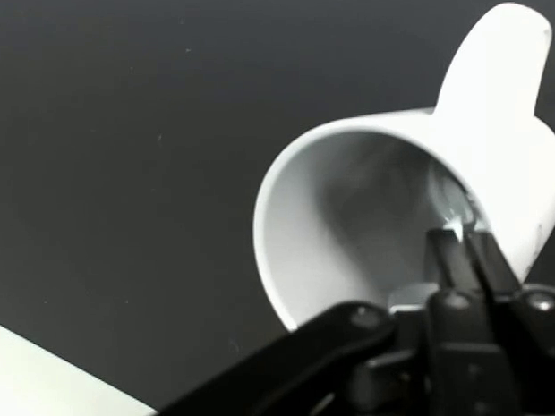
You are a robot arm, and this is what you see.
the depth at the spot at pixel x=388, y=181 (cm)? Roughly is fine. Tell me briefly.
Estimated at 27 centimetres.
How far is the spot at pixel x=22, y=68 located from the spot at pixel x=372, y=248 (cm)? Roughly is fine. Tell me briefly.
approx 33 centimetres
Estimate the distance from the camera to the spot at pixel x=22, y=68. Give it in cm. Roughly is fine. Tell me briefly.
It's 48 centimetres away.
